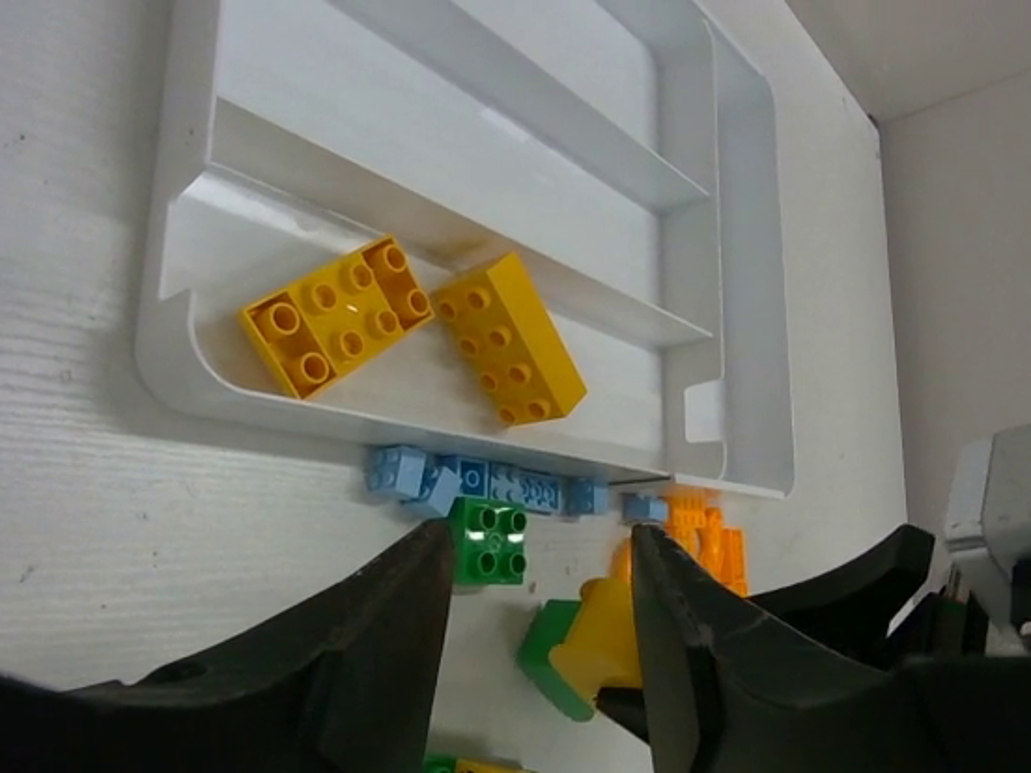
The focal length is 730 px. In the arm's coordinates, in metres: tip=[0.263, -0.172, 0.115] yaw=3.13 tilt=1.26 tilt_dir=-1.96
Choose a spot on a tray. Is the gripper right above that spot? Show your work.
Tray: pixel (503, 94)
Spot straight below the gripper: (272, 561)
Gap right in the image ≈ 0.075 m
Gap up in the image ≈ 0.199 m
Image right, in the arm's axes = (cos(yaw), sin(yaw)) = (cos(3.13), sin(3.13)) = (-1.000, 0.012)
Image up, in the arm's axes = (-sin(yaw), cos(yaw)) = (-0.012, -1.000)
Move = gap right × image right + gap up × image up = 0.075 × (-1.000, 0.012) + 0.199 × (-0.012, -1.000) = (-0.077, -0.198) m
Goal = tip + move = (0.263, -0.172) + (-0.077, -0.198) = (0.186, -0.370) m
Length of the move = √((-0.077)² + (-0.198)²) = 0.212 m
Lined up (within 0.02 m)? 0.212 ≥ 0.02, so no
